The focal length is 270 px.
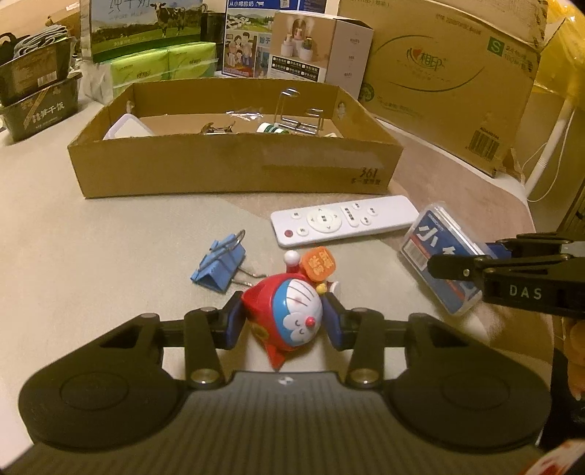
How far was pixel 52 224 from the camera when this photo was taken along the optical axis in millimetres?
200

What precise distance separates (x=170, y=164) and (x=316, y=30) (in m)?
0.321

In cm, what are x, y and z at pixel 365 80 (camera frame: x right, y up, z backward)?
(16.1, 30.4, -47.0)

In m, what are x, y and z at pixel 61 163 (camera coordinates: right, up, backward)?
(-0.308, 0.094, -0.272)

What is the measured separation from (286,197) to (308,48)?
286mm

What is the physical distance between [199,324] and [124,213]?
0.190m

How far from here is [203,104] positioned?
1.258 feet

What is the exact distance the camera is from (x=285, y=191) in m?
0.273

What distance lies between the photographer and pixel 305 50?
37.7 cm

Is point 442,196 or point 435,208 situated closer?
point 435,208

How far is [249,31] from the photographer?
495 millimetres

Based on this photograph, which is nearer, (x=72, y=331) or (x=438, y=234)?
(x=72, y=331)

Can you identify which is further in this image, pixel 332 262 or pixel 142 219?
pixel 142 219

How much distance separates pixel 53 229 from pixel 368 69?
567 mm

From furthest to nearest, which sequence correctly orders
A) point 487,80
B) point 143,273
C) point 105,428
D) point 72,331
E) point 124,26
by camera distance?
point 124,26, point 487,80, point 143,273, point 72,331, point 105,428

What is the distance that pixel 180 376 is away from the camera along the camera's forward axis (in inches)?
5.41

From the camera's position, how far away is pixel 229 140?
0.721 feet

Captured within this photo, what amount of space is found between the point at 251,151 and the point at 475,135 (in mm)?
427

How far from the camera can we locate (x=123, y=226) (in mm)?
215

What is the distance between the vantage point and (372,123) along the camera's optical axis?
30.5 cm

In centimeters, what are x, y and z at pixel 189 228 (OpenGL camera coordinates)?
(-8.3, 0.3, -22.5)

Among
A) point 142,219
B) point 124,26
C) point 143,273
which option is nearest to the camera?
point 143,273

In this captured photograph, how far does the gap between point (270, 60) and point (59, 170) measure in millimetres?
398
